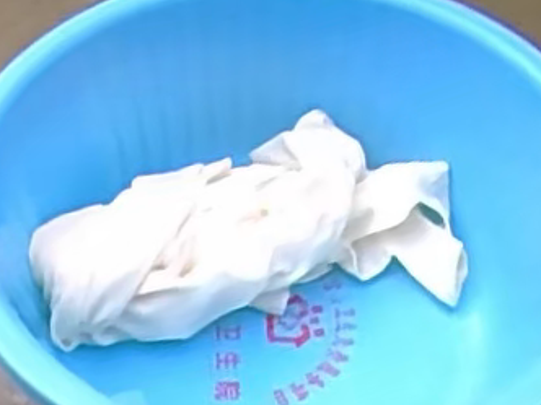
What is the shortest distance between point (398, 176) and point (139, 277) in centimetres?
19.3

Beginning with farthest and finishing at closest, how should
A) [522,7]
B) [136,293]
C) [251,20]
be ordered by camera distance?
[522,7], [251,20], [136,293]

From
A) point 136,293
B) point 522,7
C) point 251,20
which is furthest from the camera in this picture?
point 522,7

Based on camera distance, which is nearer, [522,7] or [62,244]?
[62,244]

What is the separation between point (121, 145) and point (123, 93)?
1.35 inches

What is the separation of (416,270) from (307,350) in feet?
0.31

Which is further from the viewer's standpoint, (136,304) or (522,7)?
(522,7)

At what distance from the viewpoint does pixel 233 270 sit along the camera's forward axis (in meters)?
0.61

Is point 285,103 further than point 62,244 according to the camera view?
Yes

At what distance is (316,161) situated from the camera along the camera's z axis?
667 mm

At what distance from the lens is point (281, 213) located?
643mm

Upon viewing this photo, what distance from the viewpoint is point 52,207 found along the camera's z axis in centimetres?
62.8

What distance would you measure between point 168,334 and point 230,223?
0.08 m

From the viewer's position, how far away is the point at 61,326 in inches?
23.44

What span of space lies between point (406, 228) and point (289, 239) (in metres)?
0.09

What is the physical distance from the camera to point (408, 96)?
0.66 m

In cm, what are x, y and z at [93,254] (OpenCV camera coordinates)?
(-10.6, 3.1, 60.3)

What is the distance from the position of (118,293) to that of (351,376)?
15.2 centimetres

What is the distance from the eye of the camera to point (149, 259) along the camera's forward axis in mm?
597

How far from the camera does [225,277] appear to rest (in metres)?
0.61

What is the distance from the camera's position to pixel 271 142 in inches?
27.85

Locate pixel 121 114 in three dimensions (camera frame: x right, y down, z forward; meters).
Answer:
(-0.098, -0.058, 0.660)

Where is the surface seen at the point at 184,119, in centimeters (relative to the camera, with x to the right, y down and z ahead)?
(-5.8, -5.6, 68.4)
